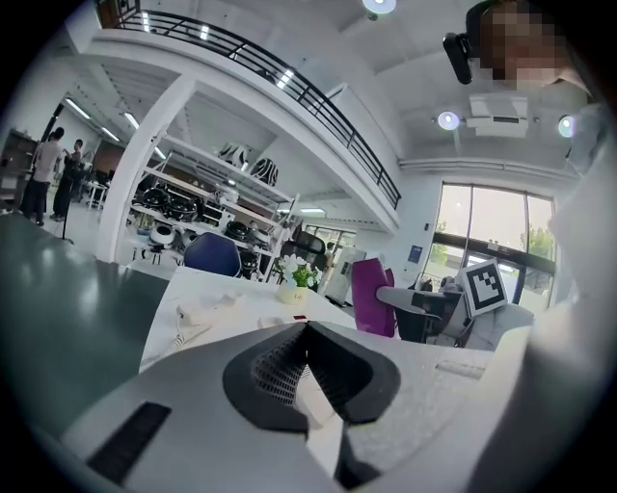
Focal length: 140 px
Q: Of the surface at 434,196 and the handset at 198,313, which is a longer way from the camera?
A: The surface at 434,196.
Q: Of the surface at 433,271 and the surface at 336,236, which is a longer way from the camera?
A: The surface at 336,236.
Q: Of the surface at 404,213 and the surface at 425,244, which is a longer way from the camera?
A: The surface at 404,213.
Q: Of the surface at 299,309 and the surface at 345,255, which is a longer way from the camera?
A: The surface at 345,255.
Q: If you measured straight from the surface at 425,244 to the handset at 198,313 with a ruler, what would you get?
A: Roughly 14.5 ft.
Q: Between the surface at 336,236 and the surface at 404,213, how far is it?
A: Roughly 7.8 ft.
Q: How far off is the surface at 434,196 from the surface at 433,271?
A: Roughly 6.8 ft.
